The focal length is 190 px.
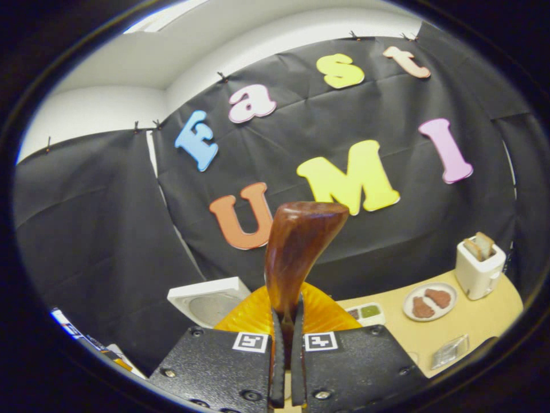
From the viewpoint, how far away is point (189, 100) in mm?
825

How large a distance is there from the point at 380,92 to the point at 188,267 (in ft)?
4.385

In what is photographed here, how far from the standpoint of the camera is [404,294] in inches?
19.41

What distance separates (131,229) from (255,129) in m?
0.931

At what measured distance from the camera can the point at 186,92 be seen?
2.965ft

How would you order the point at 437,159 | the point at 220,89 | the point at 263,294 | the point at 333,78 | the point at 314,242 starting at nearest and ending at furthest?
the point at 314,242
the point at 263,294
the point at 437,159
the point at 333,78
the point at 220,89

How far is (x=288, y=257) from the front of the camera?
0.272 feet

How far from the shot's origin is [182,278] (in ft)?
2.702

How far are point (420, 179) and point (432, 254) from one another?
0.377 metres

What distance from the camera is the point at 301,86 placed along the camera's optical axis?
69.6 cm

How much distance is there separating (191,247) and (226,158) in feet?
1.734

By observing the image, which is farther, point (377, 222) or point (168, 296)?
point (377, 222)

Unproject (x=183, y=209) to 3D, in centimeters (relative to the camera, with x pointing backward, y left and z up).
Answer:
(-83.4, 45.8, -1.3)

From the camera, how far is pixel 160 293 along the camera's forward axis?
2.720ft

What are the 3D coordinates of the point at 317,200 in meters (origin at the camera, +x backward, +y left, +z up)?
(-0.734, -0.173, 0.028)

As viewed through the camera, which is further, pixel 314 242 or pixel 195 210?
pixel 195 210

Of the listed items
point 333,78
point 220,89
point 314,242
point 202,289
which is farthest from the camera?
point 220,89

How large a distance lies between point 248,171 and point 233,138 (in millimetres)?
201

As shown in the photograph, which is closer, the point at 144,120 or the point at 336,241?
the point at 336,241

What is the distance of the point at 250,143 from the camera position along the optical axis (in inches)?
30.71

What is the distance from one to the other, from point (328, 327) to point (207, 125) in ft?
3.166

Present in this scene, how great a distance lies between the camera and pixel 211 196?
0.819 metres

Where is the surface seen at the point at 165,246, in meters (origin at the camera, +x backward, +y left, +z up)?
(-0.824, 0.577, -0.232)
